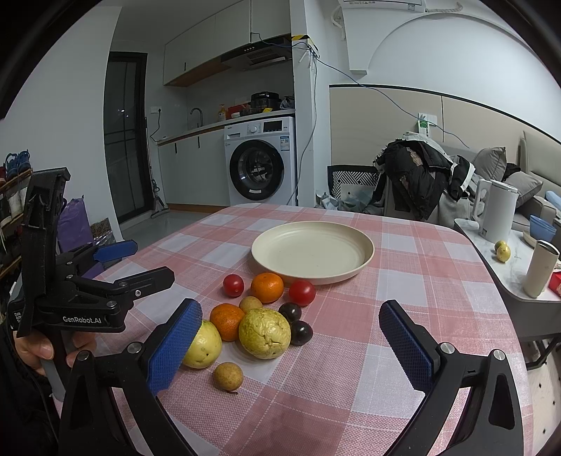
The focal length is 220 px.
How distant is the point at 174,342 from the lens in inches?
2.87

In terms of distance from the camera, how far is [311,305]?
24.8cm

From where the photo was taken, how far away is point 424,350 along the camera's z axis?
0.201 feet

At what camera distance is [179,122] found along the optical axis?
2.39 meters

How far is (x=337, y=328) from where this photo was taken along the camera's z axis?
0.21 m

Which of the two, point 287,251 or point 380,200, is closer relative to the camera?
point 287,251

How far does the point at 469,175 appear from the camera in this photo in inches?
36.88

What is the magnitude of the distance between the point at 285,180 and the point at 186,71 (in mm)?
1926

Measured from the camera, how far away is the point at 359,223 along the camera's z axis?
48.5 centimetres

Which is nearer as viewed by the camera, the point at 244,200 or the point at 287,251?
the point at 287,251

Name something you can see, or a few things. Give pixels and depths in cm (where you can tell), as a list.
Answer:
- washing machine [261,164]: 169.5 cm
- beige cup [540,268]
- empty cream plate [311,251]: 36.6 cm
- white kettle [494,210]

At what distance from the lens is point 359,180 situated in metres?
1.89

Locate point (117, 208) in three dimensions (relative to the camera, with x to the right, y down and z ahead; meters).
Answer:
(-1.988, -0.393, 1.867)

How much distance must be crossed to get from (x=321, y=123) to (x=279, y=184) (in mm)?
621

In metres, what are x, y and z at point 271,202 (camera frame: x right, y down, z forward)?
(-0.145, -0.318, 1.692)

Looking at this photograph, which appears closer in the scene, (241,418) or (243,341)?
(241,418)

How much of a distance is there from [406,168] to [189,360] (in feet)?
3.94

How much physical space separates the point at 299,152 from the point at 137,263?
139.5 cm
